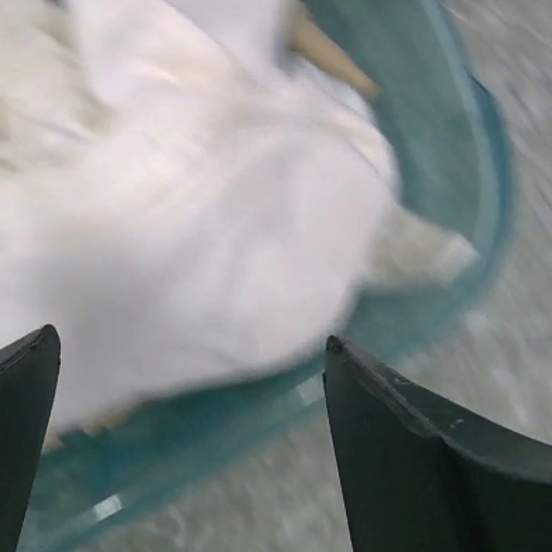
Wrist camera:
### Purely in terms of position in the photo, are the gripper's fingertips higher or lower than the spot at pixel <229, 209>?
lower

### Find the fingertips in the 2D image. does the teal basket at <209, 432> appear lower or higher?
lower

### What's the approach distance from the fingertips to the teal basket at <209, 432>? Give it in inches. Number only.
0.8

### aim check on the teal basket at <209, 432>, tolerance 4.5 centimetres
no

